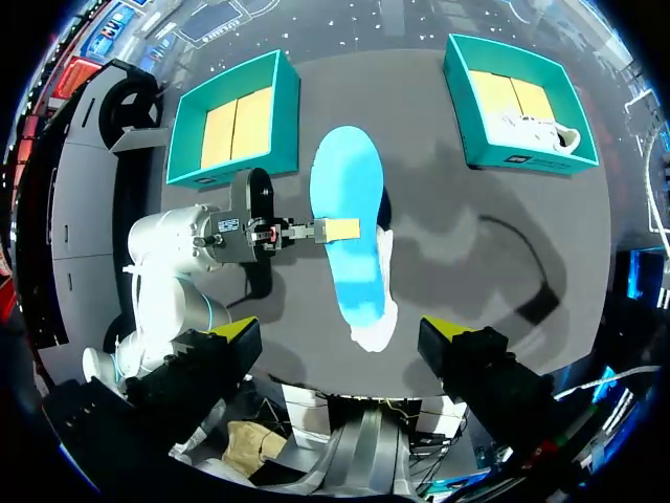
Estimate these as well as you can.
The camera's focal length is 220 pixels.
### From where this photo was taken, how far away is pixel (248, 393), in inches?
Pixel (248, 393) sits about 59.7 in away.

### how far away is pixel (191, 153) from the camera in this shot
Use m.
0.552 m from the camera.

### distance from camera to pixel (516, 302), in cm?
Approximately 41.1 cm.

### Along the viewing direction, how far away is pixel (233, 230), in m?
Pixel (233, 230) sits about 0.235 m away.

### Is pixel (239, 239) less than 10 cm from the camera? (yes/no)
No.

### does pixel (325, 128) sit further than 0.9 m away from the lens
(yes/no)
No.

